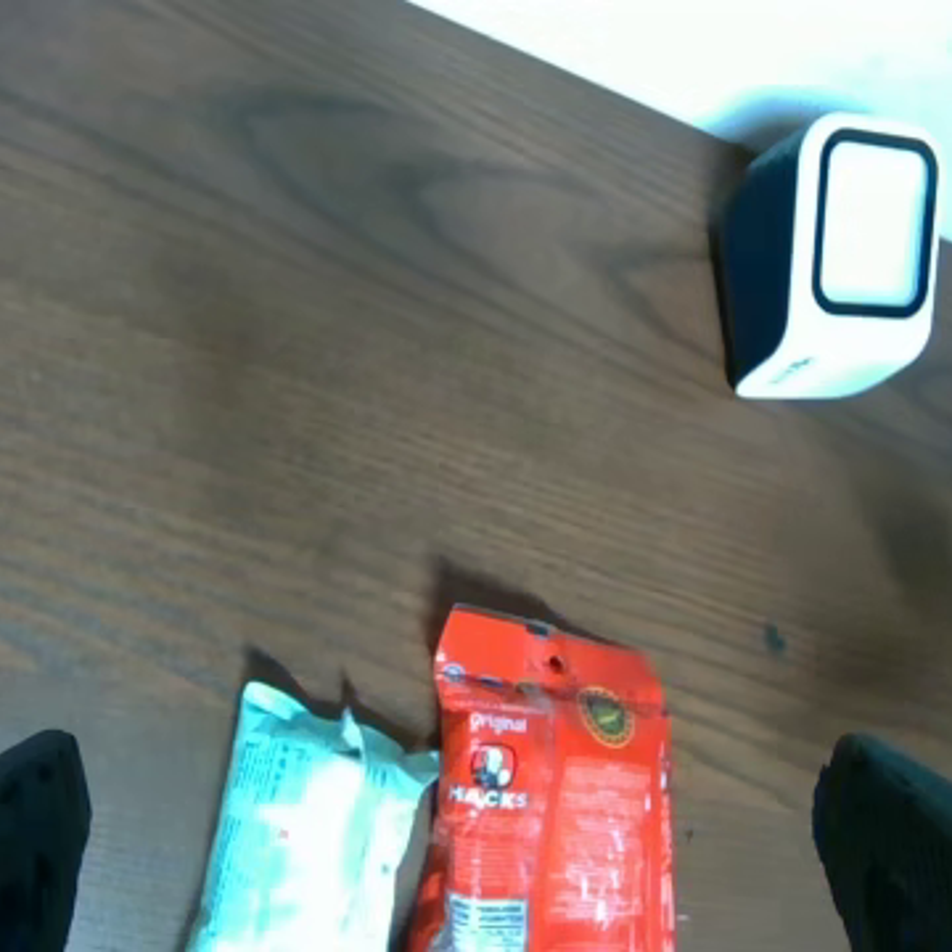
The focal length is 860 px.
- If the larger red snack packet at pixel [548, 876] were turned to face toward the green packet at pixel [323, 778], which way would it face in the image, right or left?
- Left.
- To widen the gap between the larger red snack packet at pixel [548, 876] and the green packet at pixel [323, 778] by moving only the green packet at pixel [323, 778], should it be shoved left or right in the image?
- Left.
